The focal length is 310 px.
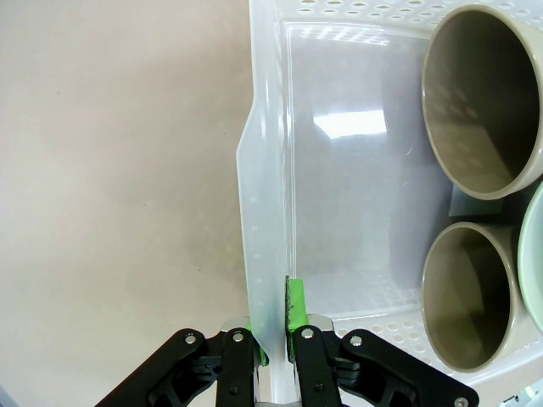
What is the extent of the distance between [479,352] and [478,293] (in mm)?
44

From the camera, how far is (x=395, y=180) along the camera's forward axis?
0.555 feet

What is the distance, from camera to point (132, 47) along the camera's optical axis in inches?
5.42

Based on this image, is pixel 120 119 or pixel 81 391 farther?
pixel 81 391

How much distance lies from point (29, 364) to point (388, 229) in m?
0.372

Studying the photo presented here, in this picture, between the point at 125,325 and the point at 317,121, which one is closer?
the point at 317,121

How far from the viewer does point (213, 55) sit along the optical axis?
5.58 inches

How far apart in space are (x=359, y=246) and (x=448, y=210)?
6.4 centimetres

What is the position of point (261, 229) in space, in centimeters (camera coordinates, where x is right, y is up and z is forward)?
(-0.3, -0.7, 10.3)

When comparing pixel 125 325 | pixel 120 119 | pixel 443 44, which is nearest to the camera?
pixel 443 44

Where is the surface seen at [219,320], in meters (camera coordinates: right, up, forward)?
(-0.035, -0.077, 0.198)

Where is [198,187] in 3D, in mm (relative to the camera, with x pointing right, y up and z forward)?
(-40, 11, 166)

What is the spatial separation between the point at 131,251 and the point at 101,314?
0.068 metres

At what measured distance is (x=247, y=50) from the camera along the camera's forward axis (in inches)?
5.62

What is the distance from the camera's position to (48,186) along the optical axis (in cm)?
16.3

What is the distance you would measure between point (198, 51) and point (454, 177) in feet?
0.480

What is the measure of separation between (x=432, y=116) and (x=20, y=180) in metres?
0.263

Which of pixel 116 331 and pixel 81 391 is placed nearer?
pixel 116 331

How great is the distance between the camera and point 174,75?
0.145m

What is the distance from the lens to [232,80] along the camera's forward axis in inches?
5.77

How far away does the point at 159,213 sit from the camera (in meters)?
0.171

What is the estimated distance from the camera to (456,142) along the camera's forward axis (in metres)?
0.145

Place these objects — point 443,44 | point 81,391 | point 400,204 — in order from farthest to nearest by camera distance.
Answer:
point 81,391
point 400,204
point 443,44
